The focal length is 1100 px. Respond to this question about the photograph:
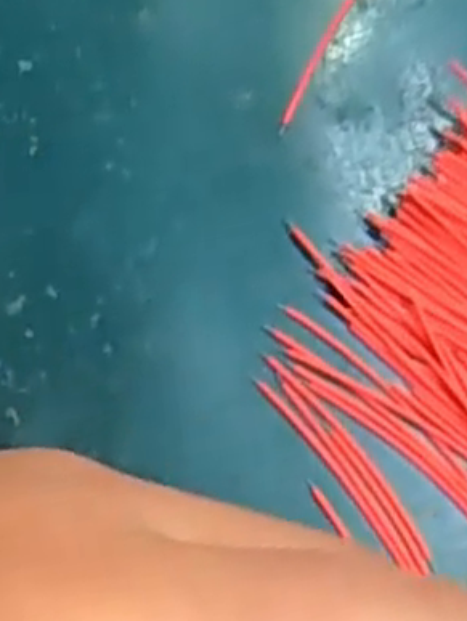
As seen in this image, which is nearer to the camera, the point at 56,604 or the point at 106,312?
the point at 56,604

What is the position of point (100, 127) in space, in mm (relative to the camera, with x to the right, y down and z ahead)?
(-30, -41, 243)

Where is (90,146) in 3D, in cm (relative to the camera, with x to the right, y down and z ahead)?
(-3.2, -3.6, 24.1)

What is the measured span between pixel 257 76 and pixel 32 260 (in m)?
0.07

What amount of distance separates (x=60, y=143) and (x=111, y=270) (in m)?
0.03

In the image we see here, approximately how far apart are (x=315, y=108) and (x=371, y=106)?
0.041ft

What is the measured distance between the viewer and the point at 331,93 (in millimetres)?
249

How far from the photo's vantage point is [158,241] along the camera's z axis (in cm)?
23.7

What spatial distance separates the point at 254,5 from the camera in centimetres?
25.3

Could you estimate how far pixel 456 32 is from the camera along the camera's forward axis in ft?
0.84

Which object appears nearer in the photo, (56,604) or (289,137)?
(56,604)

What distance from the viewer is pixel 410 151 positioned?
9.79 inches

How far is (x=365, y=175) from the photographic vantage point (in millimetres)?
246

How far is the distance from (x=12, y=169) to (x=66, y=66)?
0.03 metres

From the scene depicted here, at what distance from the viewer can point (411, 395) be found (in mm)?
234

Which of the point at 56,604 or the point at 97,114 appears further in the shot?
the point at 97,114

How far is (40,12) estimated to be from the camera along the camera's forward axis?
0.811ft

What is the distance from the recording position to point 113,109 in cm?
24.3

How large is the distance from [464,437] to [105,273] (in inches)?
3.24

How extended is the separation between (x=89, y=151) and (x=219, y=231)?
3.4 cm

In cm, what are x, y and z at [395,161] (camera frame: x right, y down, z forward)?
(3.6, -3.3, 24.8)
